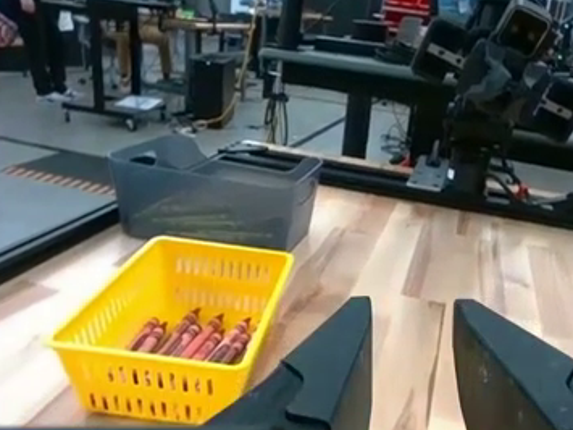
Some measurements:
How far is it from point 108,147 over to point 352,272, in meters? Roughly is fine.
=> 3.6 m
What's the 3D distance point 359,314 to point 52,112, in meters? Roughly is fine.
=> 5.0 m
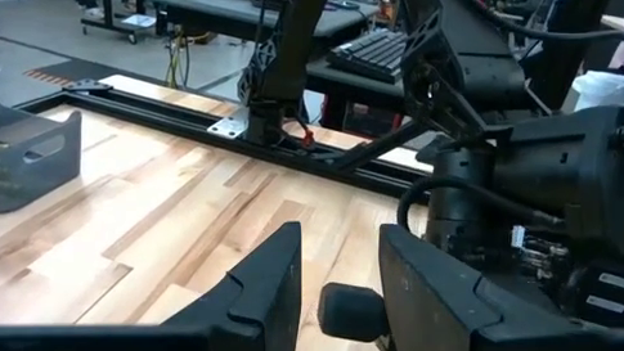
How far is it from point 532,136 over to point 412,176, in meters? Roughly is fine.
=> 0.4 m
What's the 3D distance point 71,172 to point 319,250, in meters? Roughly is fine.
=> 0.3 m
